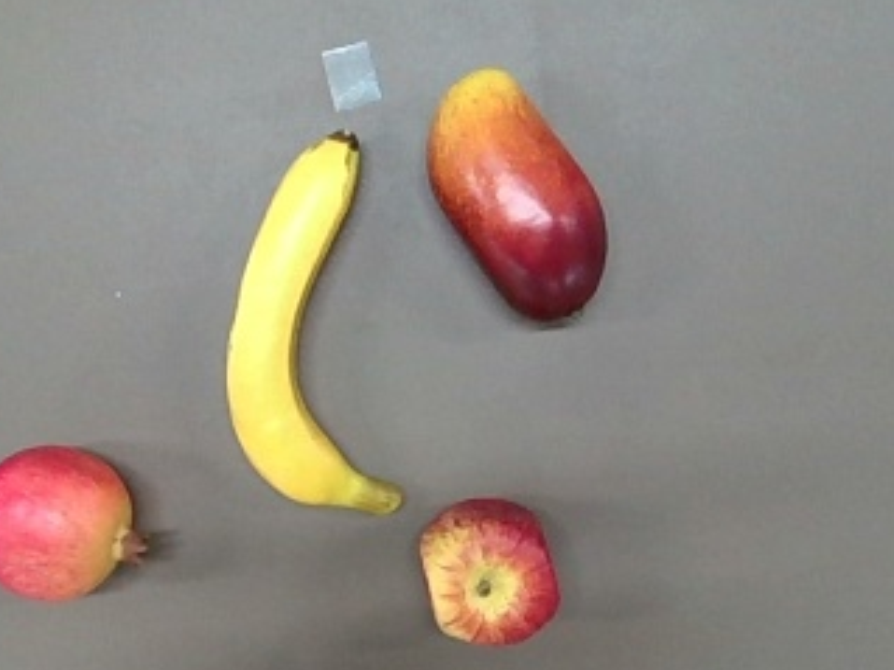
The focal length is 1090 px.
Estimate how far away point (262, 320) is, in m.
0.52
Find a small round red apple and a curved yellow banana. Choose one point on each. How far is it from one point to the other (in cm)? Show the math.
Small round red apple: at (489, 567), depth ~ 51.2 cm
Curved yellow banana: at (284, 441), depth ~ 53.9 cm
Offset in the image plane ~ 11.5 cm
Depth offset = 53.9 - 51.2 = 2.7 cm
Distance = sqrt(offset in the image plane**2 + depth offset**2) = sqrt(11.5**2 + 2.7**2) = 11.8 cm
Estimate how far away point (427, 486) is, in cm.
56.9
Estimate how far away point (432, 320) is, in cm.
55.6
